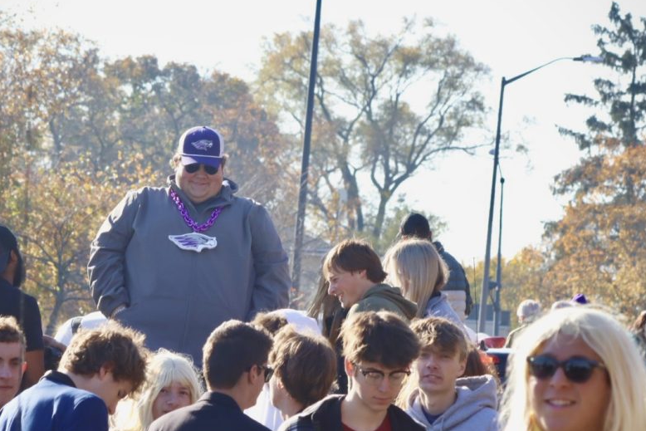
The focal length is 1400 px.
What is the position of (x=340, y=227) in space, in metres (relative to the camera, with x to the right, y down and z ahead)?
(0.64, 0.45, 50.64)

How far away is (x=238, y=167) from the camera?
176 feet

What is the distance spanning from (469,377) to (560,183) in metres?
64.3

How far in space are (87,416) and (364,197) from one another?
51.4 meters

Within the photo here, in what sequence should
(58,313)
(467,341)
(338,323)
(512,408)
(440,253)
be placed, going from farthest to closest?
(58,313) → (440,253) → (338,323) → (467,341) → (512,408)

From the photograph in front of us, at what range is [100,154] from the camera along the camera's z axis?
186 ft

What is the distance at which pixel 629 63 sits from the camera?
7201 centimetres

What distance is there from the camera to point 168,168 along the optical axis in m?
52.5

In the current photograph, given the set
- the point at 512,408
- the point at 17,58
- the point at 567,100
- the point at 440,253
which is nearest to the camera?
the point at 512,408

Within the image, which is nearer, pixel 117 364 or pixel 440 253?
pixel 117 364

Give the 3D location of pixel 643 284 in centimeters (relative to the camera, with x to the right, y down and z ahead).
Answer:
(1431, 308, 6286)

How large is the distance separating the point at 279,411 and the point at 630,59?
67.4 meters

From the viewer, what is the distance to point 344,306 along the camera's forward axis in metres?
7.95

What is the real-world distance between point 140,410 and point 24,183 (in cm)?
2465

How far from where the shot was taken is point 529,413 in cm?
371

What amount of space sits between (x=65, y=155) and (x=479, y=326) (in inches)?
600

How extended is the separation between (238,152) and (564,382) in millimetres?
51941

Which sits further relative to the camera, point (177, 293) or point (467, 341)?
point (177, 293)

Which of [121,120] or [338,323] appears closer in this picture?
[338,323]

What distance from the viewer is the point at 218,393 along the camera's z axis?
5.74m

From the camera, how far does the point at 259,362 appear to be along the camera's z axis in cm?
591

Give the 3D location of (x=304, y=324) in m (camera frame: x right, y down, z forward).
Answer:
(-0.11, 0.65, 8.35)

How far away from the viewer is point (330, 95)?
56.5 metres
